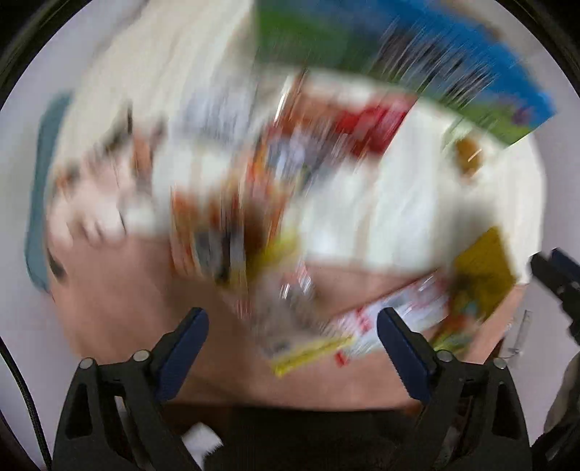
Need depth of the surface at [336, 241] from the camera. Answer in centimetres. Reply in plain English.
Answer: Along the camera's viewing axis, the surface at [336, 241] is 19.5 centimetres out.
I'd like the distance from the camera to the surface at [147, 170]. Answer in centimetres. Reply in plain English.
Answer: From the viewpoint of this photo, the surface at [147, 170] is 18.9 centimetres away.
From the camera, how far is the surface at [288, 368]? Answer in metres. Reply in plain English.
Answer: The surface at [288, 368] sits 0.207 metres from the camera.
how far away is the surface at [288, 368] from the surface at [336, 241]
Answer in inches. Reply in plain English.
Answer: The vector from the surface at [336, 241] to the surface at [288, 368] has a length of 5.4 inches.
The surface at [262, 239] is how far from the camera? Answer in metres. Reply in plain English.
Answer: Measured from the camera, the surface at [262, 239] is 0.193 metres away.
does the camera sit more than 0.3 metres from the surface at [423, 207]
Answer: nope
